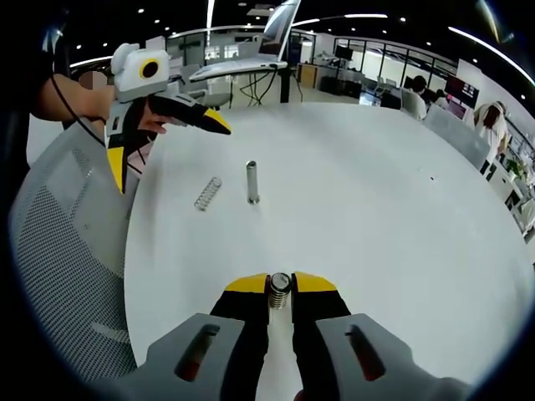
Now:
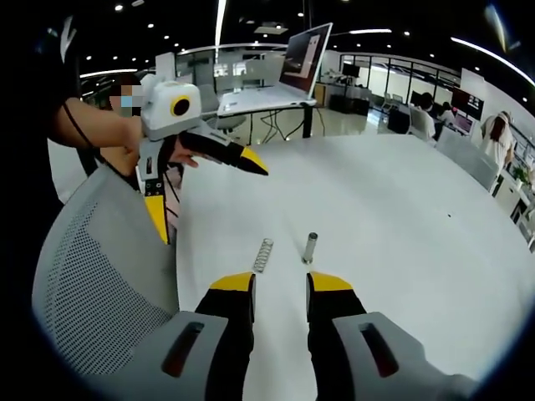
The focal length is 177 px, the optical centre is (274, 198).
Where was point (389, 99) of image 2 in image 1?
[382, 84]
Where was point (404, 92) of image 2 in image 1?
[398, 77]
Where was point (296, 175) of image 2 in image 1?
[262, 131]
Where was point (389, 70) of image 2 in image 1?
[384, 56]
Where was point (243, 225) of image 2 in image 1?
[198, 172]
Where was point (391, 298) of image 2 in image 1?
[358, 252]
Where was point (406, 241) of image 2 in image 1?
[379, 194]
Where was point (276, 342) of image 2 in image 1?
[205, 288]
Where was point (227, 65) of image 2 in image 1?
[219, 48]
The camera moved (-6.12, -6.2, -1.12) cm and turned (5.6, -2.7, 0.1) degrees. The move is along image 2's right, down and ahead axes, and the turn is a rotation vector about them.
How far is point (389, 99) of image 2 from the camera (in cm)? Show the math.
In image 1: (382, 84)
Lens distortion: too large to triangulate
Estimated depth ≈ 386.1 cm
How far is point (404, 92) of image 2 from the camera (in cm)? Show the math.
In image 1: (398, 77)
Lens distortion: too large to triangulate
Estimated depth ≈ 360.9 cm
